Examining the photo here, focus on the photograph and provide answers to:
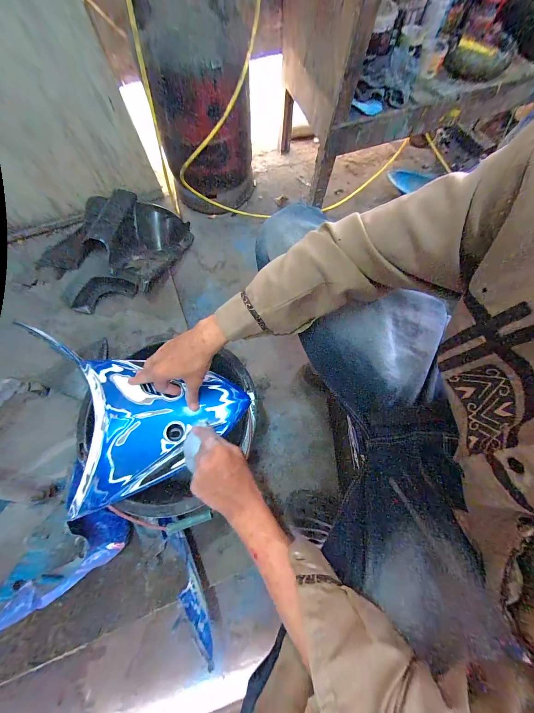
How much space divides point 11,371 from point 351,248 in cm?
88.2

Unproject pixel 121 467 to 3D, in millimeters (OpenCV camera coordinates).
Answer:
(-240, 184, 431)

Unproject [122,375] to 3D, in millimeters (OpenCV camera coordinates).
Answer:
(-268, 36, 484)

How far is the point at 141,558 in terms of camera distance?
0.610m

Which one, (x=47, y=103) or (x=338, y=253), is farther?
(x=47, y=103)

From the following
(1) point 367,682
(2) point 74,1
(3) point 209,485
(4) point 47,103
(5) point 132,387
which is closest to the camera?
(1) point 367,682

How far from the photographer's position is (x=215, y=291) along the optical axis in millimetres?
872

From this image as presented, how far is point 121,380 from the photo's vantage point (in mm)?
476

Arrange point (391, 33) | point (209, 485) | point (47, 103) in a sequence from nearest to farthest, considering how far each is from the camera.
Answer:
point (209, 485) < point (47, 103) < point (391, 33)

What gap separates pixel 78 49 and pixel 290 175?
67.6cm

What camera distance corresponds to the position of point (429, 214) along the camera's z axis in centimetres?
25.2

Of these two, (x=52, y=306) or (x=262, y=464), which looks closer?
(x=262, y=464)

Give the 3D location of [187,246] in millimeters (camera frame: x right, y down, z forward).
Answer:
(-270, -373, 887)

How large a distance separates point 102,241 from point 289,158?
802 mm

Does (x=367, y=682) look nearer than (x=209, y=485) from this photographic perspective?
Yes

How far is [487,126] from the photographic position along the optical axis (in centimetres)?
107.8

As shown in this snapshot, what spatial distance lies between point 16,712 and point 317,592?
84.7 centimetres

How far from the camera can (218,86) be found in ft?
2.407

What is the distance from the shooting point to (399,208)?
0.912ft

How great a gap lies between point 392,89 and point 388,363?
2.743ft

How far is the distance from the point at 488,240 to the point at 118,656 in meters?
0.995

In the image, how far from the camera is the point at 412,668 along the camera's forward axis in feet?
0.695

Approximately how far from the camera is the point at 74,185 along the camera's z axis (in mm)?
878
